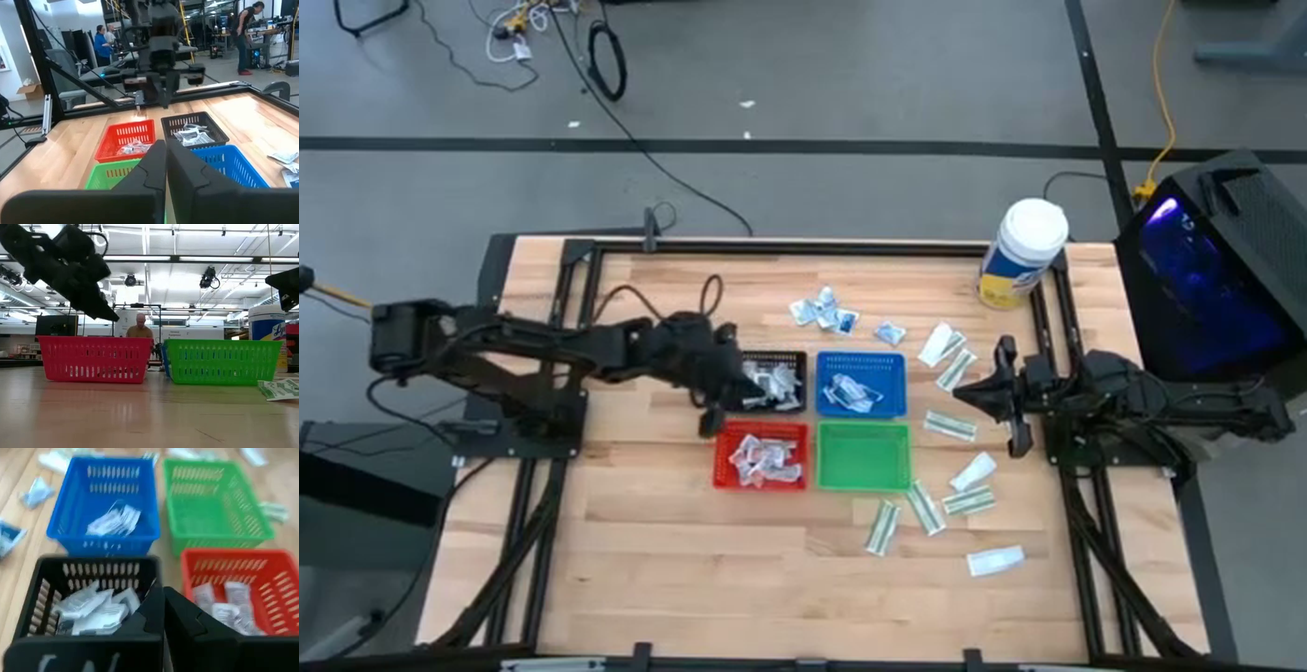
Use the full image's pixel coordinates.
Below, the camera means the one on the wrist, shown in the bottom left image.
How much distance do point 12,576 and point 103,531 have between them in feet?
0.383

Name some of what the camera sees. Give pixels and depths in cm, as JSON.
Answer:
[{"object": "red tray", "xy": [269, 598], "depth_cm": 21.7}, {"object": "black tray", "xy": [91, 608], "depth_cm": 17.1}, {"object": "green tray", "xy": [213, 504], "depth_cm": 32.6}, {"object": "blue tray", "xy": [110, 520], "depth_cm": 27.3}]

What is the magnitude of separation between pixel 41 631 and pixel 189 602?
0.463 feet

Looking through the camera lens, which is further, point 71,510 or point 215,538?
point 71,510

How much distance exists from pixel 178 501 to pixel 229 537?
5.54 inches

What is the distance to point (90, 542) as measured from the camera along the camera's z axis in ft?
0.658

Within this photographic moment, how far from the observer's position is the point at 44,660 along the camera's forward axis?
0.117 ft

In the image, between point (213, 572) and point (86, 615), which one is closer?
point (86, 615)

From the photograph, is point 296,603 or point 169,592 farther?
point 296,603

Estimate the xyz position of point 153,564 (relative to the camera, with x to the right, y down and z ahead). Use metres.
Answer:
(0.003, 0.004, 0.191)

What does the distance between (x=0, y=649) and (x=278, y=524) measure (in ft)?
1.262

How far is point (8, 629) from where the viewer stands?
0.194 meters

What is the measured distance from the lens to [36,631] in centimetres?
16.1

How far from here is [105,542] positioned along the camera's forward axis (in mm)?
202

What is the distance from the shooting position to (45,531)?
269 millimetres

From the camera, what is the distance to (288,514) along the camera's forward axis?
32.6cm

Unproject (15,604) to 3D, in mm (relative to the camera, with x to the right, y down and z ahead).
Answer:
(-142, 47, 209)

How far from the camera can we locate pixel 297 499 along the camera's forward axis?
1.149 ft
